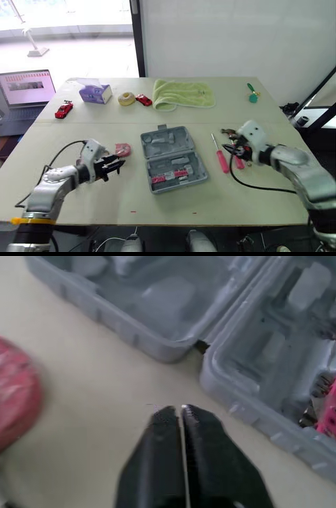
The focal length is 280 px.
Pixel 43,499 lies at roughly 11.0 centimeters from the camera.
Measured in 3D, the distance from pixel 290,270 to pixel 1,393 is 22.9 centimeters.
Between pixel 260,351 and pixel 1,393, the one that comes first in depth is pixel 1,393.
Pixel 260,351 and pixel 169,310 are 6.4 centimeters apart.
Pixel 290,270 is more remote from the camera than pixel 169,310 by 4.9 centimeters.
Between pixel 306,314 and pixel 135,317, the one closer to the camera is pixel 135,317.
Measured in 3D, the distance from pixel 135,317 to pixel 306,314 is 13.6 centimeters.
